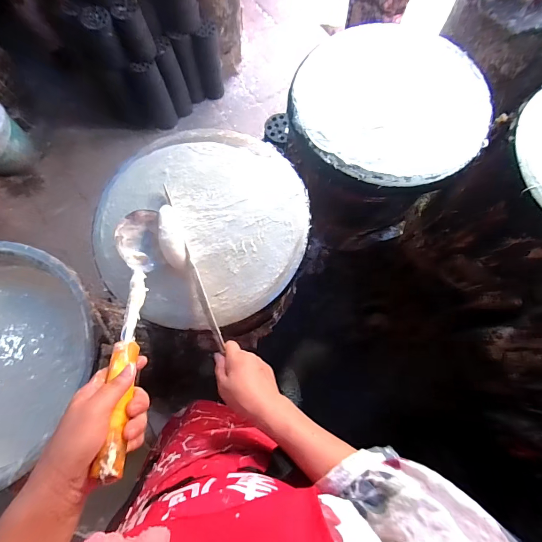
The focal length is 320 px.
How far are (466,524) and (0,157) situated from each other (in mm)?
1899

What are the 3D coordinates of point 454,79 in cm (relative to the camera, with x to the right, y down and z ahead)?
(35.9, -37.5, 63.0)

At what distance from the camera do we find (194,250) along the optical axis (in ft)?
1.771

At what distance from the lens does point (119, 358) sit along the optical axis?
0.368 metres

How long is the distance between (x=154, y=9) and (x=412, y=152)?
3.859 ft

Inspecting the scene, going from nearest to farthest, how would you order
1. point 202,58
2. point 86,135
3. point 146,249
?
point 146,249, point 202,58, point 86,135

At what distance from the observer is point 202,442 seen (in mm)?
479

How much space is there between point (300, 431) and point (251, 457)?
0.250 ft

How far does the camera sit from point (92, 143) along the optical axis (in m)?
1.622

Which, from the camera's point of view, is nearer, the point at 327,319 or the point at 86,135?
the point at 327,319

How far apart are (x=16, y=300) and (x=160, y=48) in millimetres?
1122

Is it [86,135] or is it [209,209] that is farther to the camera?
[86,135]

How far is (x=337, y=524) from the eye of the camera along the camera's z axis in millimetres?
260

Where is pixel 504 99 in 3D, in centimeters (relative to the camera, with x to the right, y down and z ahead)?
(59.2, -43.5, 81.7)

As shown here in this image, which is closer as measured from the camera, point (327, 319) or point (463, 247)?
point (463, 247)

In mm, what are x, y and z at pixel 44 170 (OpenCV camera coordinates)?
(-1119, -495, 1590)

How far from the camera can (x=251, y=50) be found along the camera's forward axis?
174.5 centimetres

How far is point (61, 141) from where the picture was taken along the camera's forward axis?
1586 millimetres

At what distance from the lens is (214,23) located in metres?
1.353

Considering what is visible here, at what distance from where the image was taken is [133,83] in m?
1.333

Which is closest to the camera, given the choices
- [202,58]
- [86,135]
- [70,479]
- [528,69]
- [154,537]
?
[154,537]

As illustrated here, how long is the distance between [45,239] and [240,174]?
1370 mm

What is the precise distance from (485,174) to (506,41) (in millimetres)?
340
